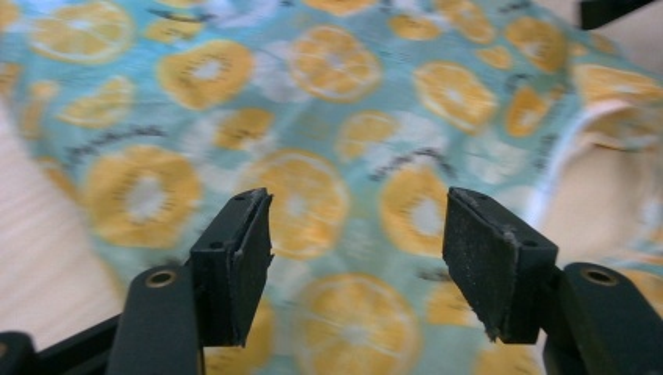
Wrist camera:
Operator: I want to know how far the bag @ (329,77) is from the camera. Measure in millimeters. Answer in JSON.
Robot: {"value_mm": 207}
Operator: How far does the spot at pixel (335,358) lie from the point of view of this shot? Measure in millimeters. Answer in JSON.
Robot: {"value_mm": 151}
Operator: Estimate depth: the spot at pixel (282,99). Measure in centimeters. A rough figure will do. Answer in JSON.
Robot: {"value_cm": 20}
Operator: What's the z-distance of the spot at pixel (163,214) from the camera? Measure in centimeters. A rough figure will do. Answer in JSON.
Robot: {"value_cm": 17}
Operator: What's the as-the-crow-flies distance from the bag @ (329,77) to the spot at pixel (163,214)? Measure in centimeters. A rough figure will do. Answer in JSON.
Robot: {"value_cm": 12}
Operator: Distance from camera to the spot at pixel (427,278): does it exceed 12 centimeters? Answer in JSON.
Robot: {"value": true}
